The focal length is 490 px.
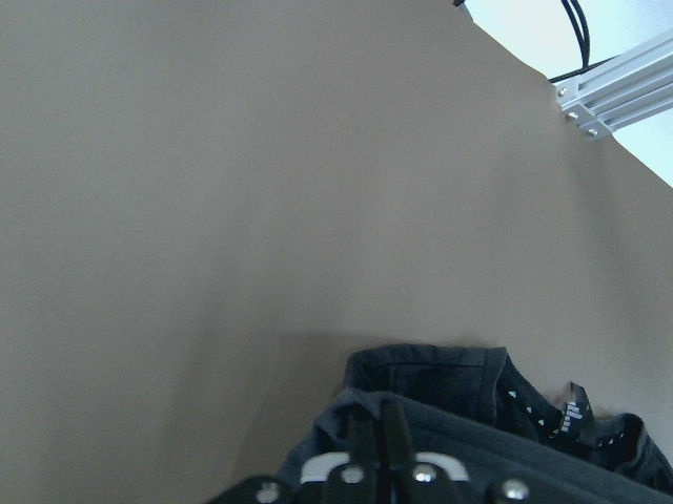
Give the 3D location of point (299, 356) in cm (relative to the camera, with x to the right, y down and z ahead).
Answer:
(-2.2, 6.0, 28.8)

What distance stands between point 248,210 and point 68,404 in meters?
0.139

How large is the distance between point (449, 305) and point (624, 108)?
0.920 feet

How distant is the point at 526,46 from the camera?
494 mm

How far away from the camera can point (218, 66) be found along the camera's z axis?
312 mm

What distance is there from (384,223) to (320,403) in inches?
5.33

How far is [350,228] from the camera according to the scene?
0.335 metres

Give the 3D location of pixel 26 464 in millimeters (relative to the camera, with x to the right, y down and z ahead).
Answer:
(-131, 89, 206)

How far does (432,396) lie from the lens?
33.7 centimetres

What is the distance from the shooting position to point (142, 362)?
0.792ft

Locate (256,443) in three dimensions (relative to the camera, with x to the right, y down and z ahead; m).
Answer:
(-0.043, 0.101, 0.260)

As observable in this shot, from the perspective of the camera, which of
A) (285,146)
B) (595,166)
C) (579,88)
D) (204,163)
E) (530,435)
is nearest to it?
(204,163)

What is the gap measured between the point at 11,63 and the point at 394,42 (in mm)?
269

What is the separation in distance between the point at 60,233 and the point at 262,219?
0.109 m

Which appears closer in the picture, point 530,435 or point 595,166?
point 530,435

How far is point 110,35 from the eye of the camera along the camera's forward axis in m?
0.282

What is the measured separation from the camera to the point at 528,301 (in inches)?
16.23

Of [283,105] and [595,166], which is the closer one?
[283,105]

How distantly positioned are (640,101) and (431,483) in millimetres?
475

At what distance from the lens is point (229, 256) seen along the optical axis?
0.926 feet

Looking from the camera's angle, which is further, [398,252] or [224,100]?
[398,252]

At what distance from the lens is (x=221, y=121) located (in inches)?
11.95

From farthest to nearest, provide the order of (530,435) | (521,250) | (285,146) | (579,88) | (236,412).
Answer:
(579,88) → (521,250) → (530,435) → (285,146) → (236,412)
